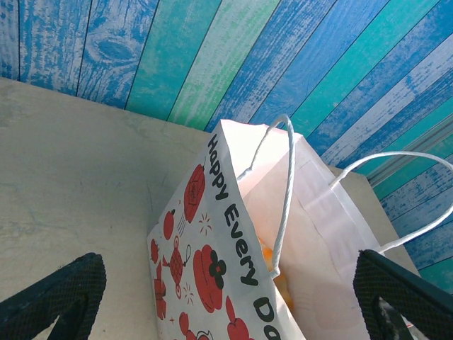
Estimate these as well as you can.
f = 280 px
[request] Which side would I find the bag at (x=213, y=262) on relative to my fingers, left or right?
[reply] Left.
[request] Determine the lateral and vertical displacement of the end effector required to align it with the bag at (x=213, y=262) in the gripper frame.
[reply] 0.5 inches to the left and 4.2 inches down.
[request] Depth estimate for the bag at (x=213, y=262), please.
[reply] 9.5 inches.
